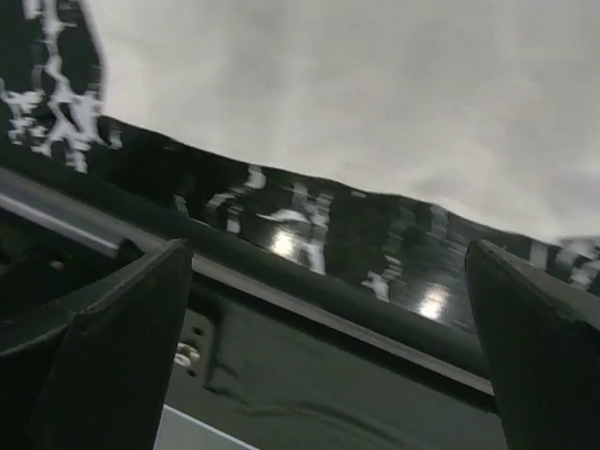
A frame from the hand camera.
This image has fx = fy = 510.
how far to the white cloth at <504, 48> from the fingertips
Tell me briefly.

The straight-line distance between the gripper tips and the white cloth at <504, 48> is 0.096 meters.

